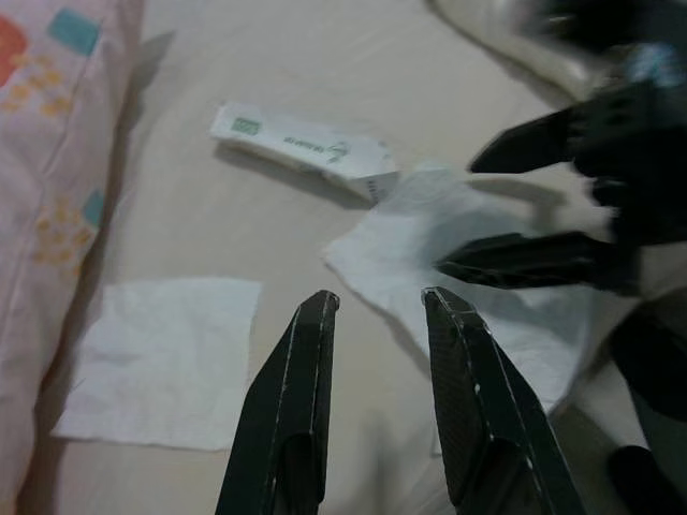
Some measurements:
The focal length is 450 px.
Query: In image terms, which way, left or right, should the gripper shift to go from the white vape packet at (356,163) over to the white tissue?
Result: left
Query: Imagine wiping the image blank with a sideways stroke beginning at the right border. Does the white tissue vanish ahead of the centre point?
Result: no
